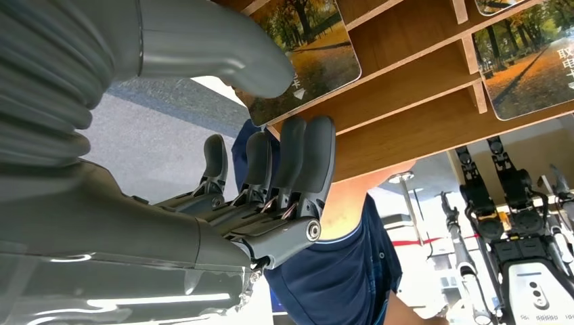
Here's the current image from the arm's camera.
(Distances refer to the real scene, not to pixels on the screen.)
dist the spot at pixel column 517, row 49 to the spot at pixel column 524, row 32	0.7 cm
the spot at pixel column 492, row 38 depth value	12.7 cm
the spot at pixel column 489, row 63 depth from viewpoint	12.9 cm
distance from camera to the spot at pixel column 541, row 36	12.0 cm
